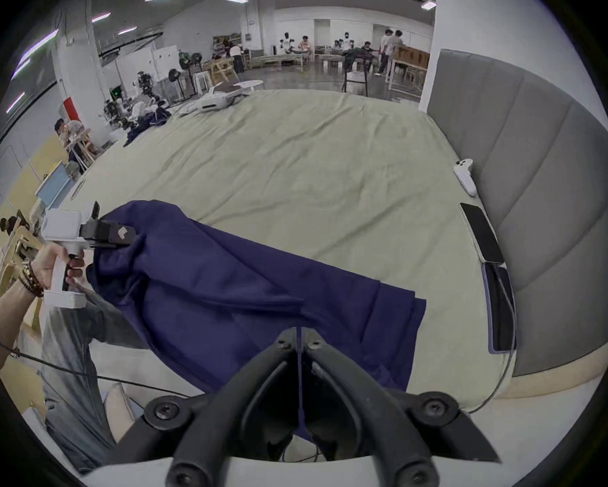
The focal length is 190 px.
[request] what depth is the surface at 307,243 at
Report lengths in cm. Format: JSON
[reply] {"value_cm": 27.9}
[request] does the surface at 384,302 sit closer to the lens than the surface at 171,164 does
Format: JSON
[reply] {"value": true}
[request] Straight-line distance, the surface at 431,215 to the surface at 440,222 in cm? Format: JSON
[reply] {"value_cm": 2.2}
[request] Which is closest to the camera between the surface at 335,86 and the surface at 440,222? Format: JSON
[reply] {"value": "surface at 440,222"}
[request] Which one is more distant from the lens: the surface at 431,215 or the surface at 360,91? Format: JSON
[reply] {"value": "surface at 360,91"}
